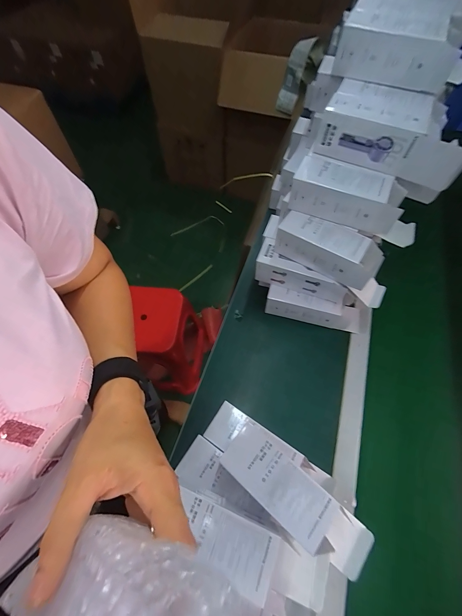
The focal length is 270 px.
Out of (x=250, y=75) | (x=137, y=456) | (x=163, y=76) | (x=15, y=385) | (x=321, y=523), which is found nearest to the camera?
(x=15, y=385)

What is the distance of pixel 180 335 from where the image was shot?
1128 mm

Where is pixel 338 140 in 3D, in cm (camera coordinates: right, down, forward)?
(19.2, -29.8, 47.8)

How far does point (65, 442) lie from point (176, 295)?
2.776 feet

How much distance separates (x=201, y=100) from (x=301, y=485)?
1.830 meters

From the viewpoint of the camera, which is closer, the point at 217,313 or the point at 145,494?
the point at 145,494

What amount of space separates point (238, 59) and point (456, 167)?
116.1 cm

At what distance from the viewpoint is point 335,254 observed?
48.9 centimetres

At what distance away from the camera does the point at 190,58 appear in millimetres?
1331

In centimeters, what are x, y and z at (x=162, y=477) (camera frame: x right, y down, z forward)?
(-4.8, 11.8, 18.8)

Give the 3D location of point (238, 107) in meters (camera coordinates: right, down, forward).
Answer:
(0.039, -1.002, 1.345)

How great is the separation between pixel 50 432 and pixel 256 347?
483mm

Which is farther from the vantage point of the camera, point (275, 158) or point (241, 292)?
point (275, 158)

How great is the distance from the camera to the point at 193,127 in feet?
5.565

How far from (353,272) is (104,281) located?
41.8 cm

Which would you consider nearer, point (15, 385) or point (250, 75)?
point (15, 385)

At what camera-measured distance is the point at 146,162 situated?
8.085ft

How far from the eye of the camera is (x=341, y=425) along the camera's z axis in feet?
1.798

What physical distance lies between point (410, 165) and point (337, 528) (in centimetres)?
59.8

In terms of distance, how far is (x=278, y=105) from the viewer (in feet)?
4.213

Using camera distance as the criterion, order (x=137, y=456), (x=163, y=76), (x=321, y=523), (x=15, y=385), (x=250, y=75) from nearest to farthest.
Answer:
1. (x=15, y=385)
2. (x=137, y=456)
3. (x=321, y=523)
4. (x=250, y=75)
5. (x=163, y=76)

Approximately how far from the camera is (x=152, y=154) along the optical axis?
233.5cm

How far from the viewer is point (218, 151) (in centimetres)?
173.5
